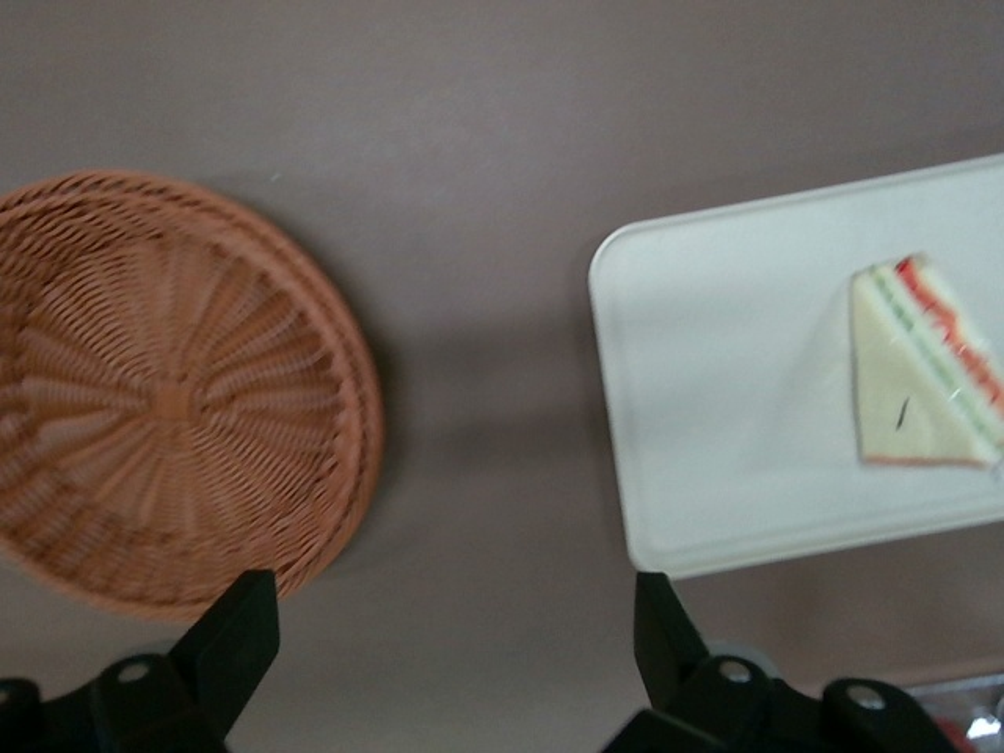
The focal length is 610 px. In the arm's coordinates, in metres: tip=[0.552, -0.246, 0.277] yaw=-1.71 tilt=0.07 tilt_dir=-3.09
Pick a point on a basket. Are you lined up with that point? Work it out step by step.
Basket: at (159, 392)
Spot straight below the gripper: (481, 370)
Offset right in the picture ≈ -0.221 m
Offset up in the picture ≈ -0.010 m
Picture right, in the arm's axes = (cos(yaw), sin(yaw)) = (cos(-1.71), sin(-1.71)) = (-0.139, -0.990)
Picture up, in the arm's axes = (-sin(yaw), cos(yaw)) = (0.990, -0.139)
Move = offset right × picture right + offset up × picture up = -0.221 × (-0.139, -0.990) + (-0.010) × (0.990, -0.139) = (0.021, 0.220) m
New position = tip + move = (0.552, -0.246) + (0.021, 0.220) = (0.573, -0.026) m
Length of the move = √(0.021² + 0.220²) = 0.221 m
Lined up (within 0.02 m)? 0.221 ≥ 0.02, so no
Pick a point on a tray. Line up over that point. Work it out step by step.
Tray: at (706, 455)
Spot straight below the gripper: (481, 370)
Offset right in the picture ≈ 0.165 m
Offset up in the picture ≈ -0.067 m
Picture right, in the arm's axes = (cos(yaw), sin(yaw)) = (cos(-1.71), sin(-1.71)) = (-0.139, -0.990)
Picture up, in the arm's axes = (-sin(yaw), cos(yaw)) = (0.990, -0.139)
Move = offset right × picture right + offset up × picture up = 0.165 × (-0.139, -0.990) + (-0.067) × (0.990, -0.139) = (-0.089, -0.154) m
New position = tip + move = (0.552, -0.246) + (-0.089, -0.154) = (0.463, -0.400) m
Length of the move = √((-0.089)² + (-0.154)²) = 0.178 m
Lined up before the move (within 0.02 m)? 0.178 ≥ 0.02, so no
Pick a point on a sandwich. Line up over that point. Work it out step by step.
Sandwich: at (923, 366)
Spot straight below the gripper: (481, 370)
Offset right in the picture ≈ 0.274 m
Offset up in the picture ≈ 0.011 m
Picture right, in the arm's axes = (cos(yaw), sin(yaw)) = (cos(-1.71), sin(-1.71)) = (-0.139, -0.990)
Picture up, in the arm's axes = (-sin(yaw), cos(yaw)) = (0.990, -0.139)
Move = offset right × picture right + offset up × picture up = 0.274 × (-0.139, -0.990) + 0.011 × (0.990, -0.139) = (-0.027, -0.273) m
New position = tip + move = (0.552, -0.246) + (-0.027, -0.273) = (0.525, -0.519) m
Length of the move = √((-0.027)² + (-0.273)²) = 0.274 m
Lined up before the move (within 0.02 m)? 0.274 ≥ 0.02, so no
